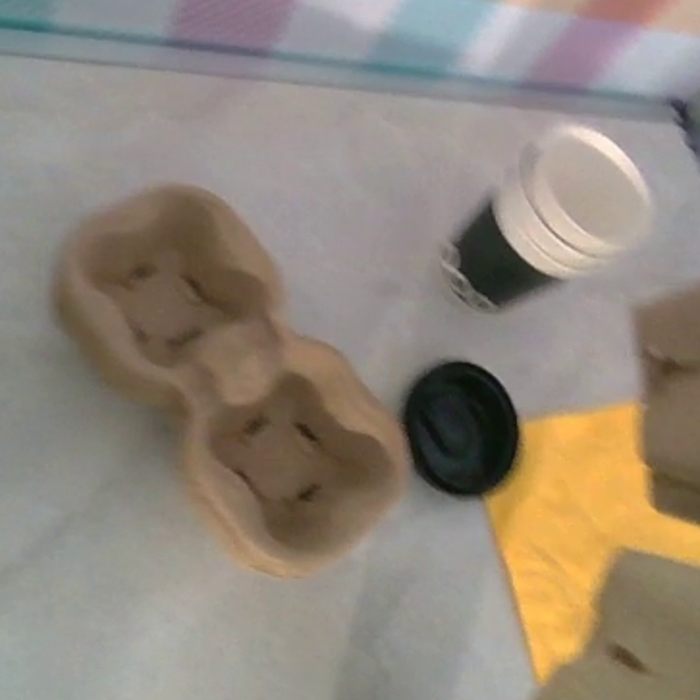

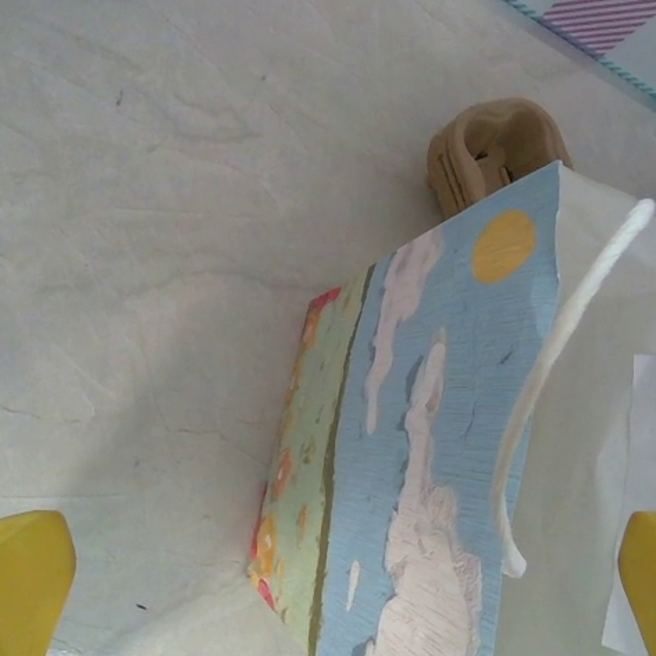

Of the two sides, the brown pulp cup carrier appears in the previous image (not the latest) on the left.
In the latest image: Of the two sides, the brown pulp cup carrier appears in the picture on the right.
